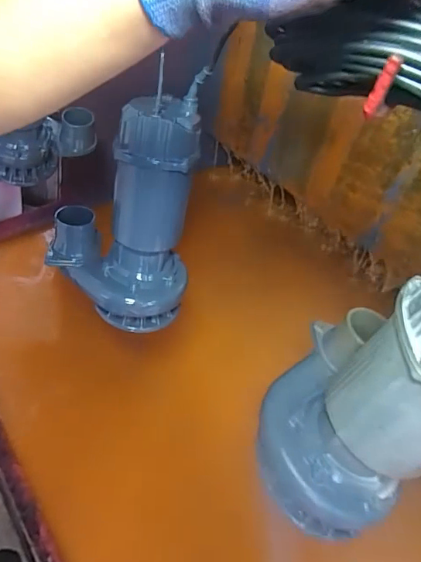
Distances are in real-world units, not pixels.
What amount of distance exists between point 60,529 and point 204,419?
0.428 m

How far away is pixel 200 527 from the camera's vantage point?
1180 millimetres

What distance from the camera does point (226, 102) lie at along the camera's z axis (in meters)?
1.447

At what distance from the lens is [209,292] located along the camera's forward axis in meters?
1.686

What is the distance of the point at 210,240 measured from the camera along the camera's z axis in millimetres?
1782

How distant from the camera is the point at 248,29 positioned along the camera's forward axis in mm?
1199

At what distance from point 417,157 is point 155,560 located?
113.0cm

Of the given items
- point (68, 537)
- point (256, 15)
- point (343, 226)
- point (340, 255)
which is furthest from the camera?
point (340, 255)

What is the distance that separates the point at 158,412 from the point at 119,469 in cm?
16.6

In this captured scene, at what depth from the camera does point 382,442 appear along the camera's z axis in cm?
51.9

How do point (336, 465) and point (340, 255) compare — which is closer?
point (336, 465)

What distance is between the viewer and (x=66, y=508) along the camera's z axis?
45.85 inches

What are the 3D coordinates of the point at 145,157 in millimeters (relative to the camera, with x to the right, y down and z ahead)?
(-94, -181, 611)

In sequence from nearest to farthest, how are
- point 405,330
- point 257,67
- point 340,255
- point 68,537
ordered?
point 405,330 → point 68,537 → point 257,67 → point 340,255

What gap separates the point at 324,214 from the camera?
1.469 metres

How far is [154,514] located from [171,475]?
0.090 metres

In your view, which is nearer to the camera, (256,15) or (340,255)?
(256,15)

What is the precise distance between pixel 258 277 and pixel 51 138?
97.3cm

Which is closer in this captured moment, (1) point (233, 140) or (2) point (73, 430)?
(2) point (73, 430)

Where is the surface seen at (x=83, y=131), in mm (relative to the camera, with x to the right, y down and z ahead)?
(-284, -336, 920)

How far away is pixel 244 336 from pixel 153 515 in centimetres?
49.6

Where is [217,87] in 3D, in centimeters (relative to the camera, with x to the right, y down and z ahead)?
(2.2, -65.8, 142.4)

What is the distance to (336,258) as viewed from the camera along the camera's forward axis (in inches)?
64.79
